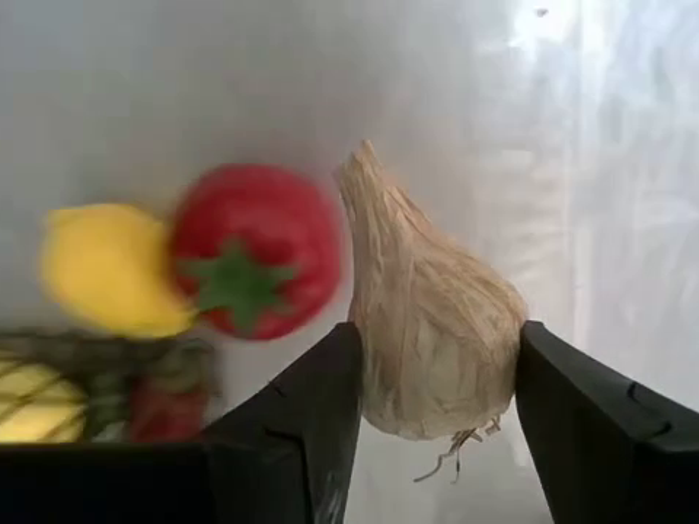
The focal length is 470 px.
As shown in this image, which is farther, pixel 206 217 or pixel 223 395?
pixel 223 395

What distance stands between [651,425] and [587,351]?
0.175 meters

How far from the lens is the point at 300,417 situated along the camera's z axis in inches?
2.58

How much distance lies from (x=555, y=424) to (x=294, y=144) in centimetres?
14.8

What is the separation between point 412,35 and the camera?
170 mm

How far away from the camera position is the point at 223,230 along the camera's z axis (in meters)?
0.151

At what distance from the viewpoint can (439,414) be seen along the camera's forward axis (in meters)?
0.096

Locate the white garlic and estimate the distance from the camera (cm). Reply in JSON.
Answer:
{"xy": [427, 328], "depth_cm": 9.6}

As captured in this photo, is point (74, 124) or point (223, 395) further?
point (223, 395)

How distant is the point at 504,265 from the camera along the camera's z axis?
0.665 ft

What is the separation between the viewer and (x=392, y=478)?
0.266 metres

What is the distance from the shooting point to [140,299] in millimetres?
183

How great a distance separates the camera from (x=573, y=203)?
18.7cm

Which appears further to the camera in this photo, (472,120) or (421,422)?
(472,120)

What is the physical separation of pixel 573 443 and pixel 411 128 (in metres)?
0.138

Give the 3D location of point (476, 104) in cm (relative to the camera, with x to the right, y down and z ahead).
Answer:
(4.8, -6.0, 17.7)

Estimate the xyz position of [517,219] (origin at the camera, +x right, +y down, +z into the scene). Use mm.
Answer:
(70, -18, 193)

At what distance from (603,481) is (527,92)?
0.483 ft
